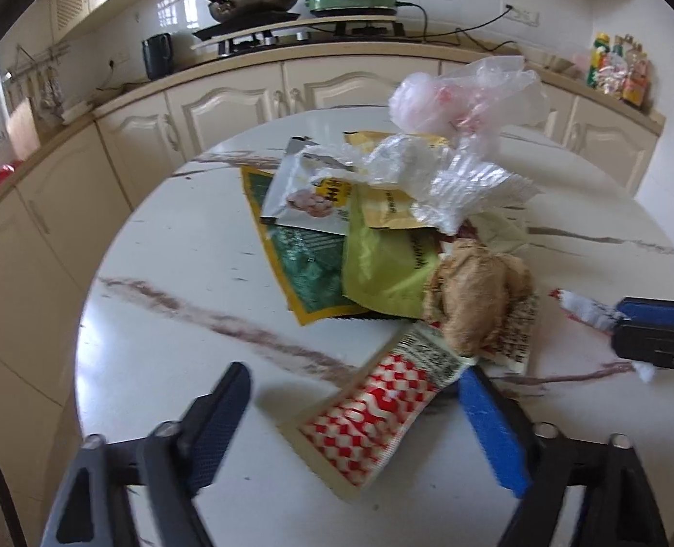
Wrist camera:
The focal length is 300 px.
**Question:** Can the camera see the red-and-white chequered flat packet right now?
**Answer:** Yes

**Question:** Which is closer to the camera if you compare point (323, 522) and point (557, 91)?
**Answer:** Point (323, 522)

